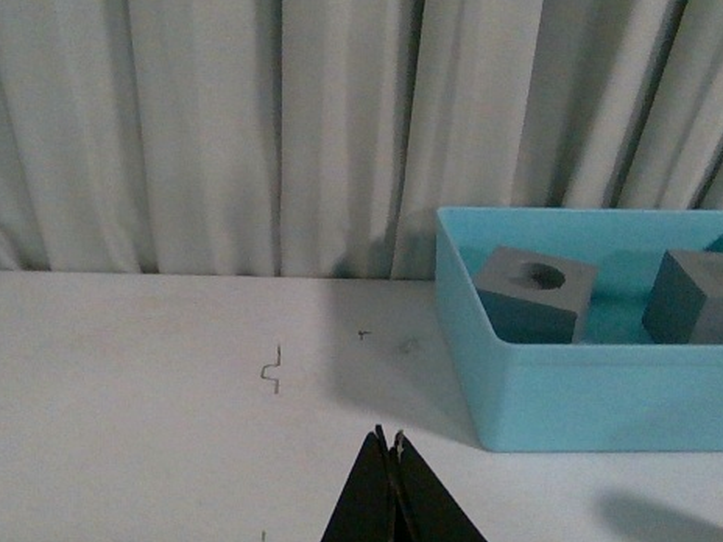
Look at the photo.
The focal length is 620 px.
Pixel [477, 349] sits forty-six centimetres from the camera.
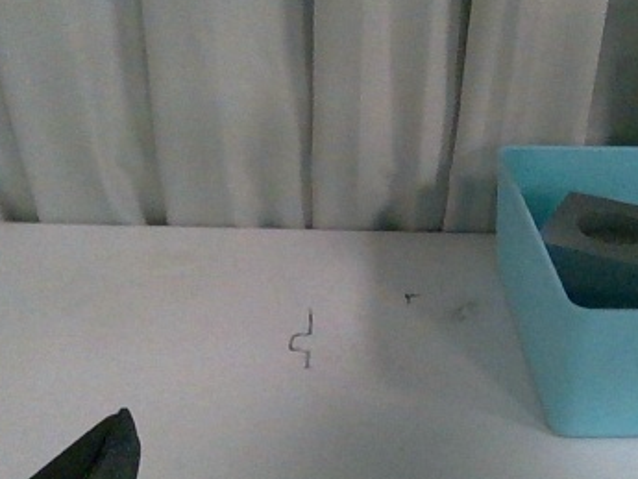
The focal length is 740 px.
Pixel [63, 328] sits fifty-six centimetres from the camera.
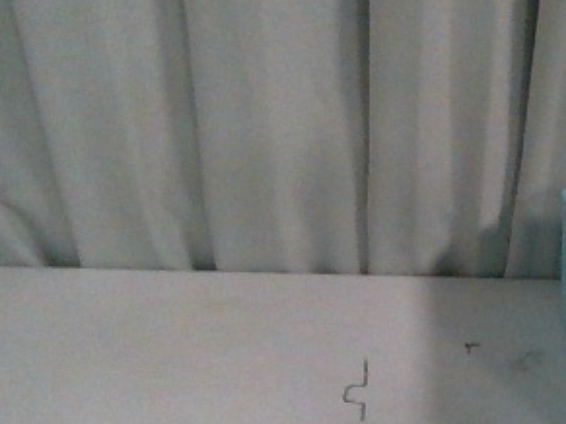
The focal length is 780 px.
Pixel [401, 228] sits sixty-five centimetres from the camera.
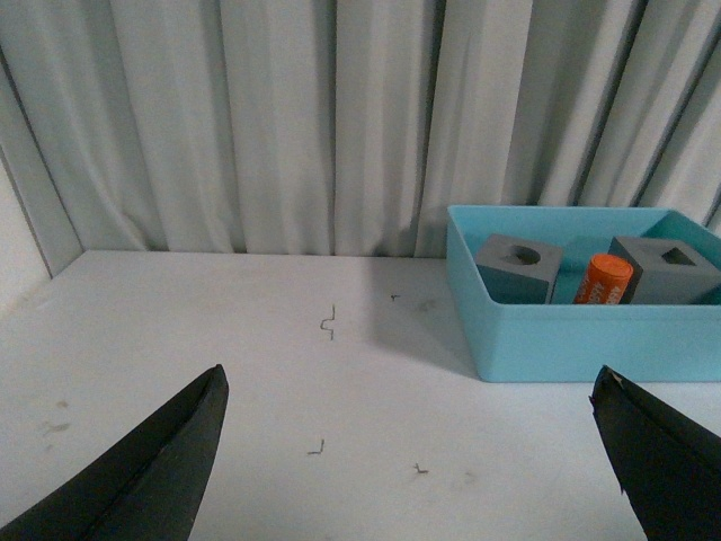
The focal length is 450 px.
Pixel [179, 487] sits eight centimetres from the camera.
